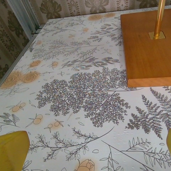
**Question:** What distance separates the surface at [44, 149] from the camera? A rough figure will do.
**Answer:** about 17 cm

**Question:** the wooden board at [159, 46] further from lens than the surface at [29, 22]
Yes or no?
**Answer:** no

**Question:** What distance is the surface at [158, 131] from the camera at? A rough figure will do.
**Answer:** about 15 cm

**Question:** Camera-to-surface at [55, 127] range? A rough figure will do.
**Answer:** about 18 cm

**Question:** Quick sanity check: the surface at [41, 57] more than 40 cm out from the camera? Yes or no?
**Answer:** no

